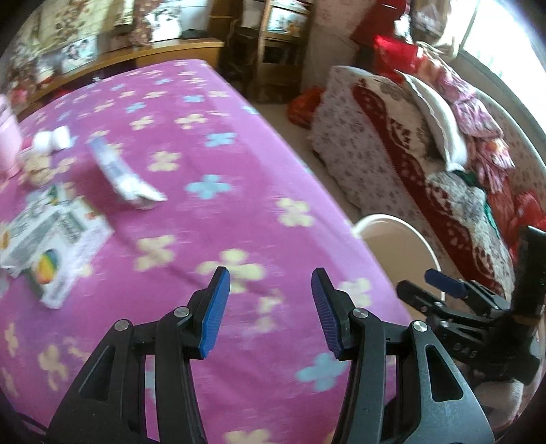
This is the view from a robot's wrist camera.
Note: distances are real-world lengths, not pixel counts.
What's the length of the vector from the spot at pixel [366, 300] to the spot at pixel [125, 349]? Around 20.1 cm.
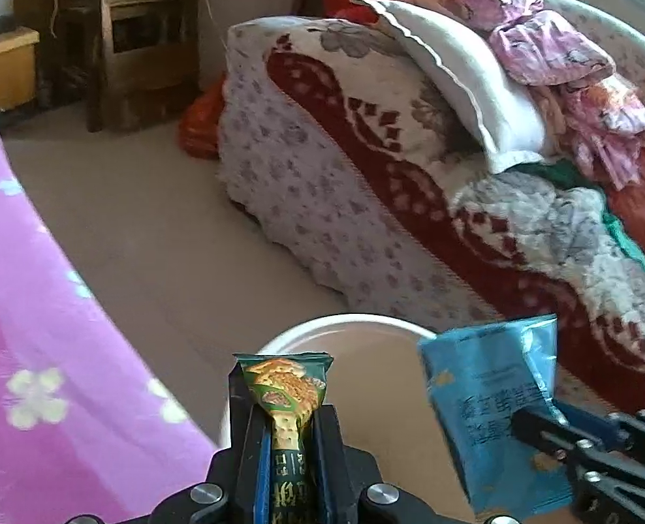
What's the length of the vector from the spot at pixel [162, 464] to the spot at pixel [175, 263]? Around 75.2 cm.
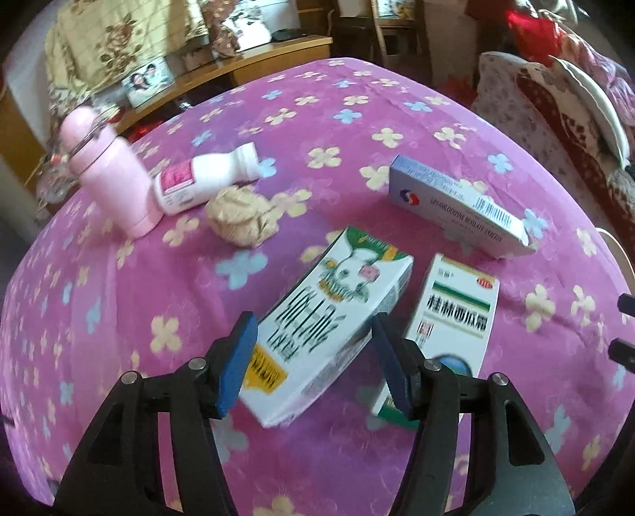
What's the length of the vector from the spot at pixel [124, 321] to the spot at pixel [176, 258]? Around 8.7 cm.
